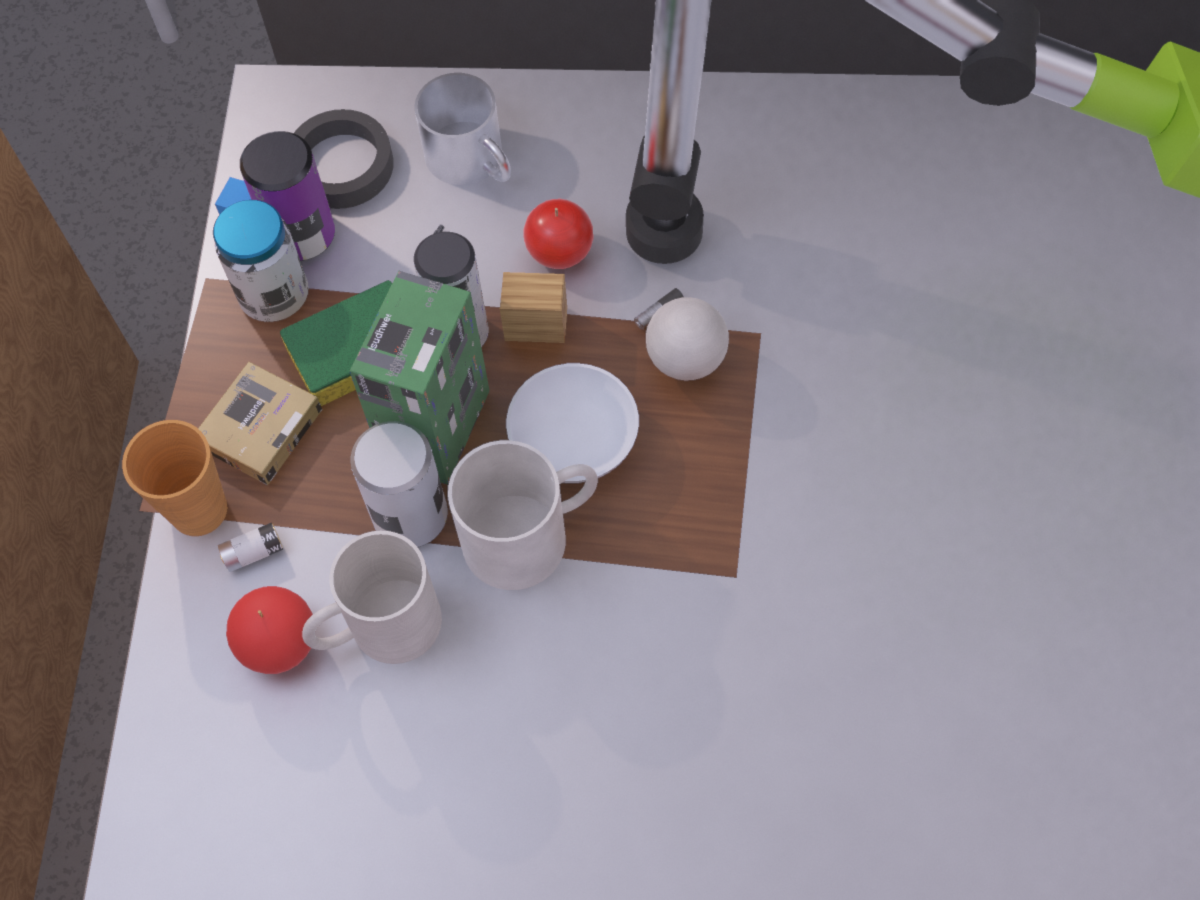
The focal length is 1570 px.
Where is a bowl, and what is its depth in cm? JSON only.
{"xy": [575, 417], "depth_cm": 141.9}
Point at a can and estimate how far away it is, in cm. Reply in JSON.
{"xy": [290, 188], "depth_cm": 140.2}
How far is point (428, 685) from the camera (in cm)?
131.7
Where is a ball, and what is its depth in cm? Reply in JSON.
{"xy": [687, 338], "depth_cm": 137.6}
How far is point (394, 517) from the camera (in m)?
1.306
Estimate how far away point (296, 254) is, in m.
1.435
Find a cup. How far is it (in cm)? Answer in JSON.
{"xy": [173, 469], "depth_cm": 136.8}
